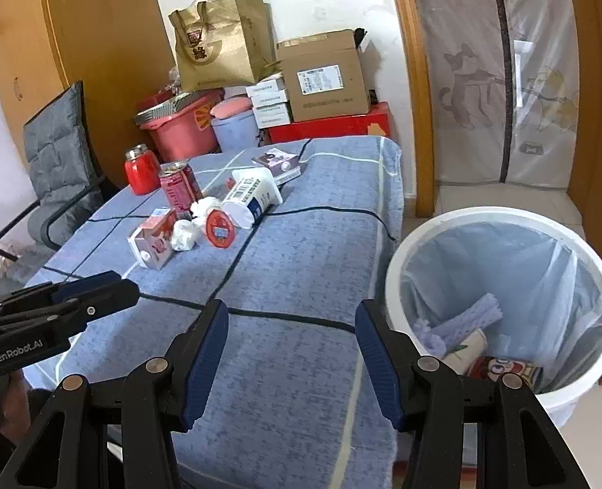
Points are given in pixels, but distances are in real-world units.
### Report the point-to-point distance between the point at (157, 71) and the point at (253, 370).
About 48.5 inches, straight-line.

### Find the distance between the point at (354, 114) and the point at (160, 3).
Around 39.5 inches.

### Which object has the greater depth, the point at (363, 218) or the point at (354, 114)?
the point at (354, 114)

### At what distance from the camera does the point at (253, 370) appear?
Estimated at 8.2 inches.

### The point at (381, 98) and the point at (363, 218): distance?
About 30.6 inches, straight-line.

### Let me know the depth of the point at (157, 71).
The point at (157, 71) sits about 38.1 inches away.

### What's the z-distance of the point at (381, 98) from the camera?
36.3 inches from the camera.

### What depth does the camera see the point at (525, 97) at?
About 35.3 inches.

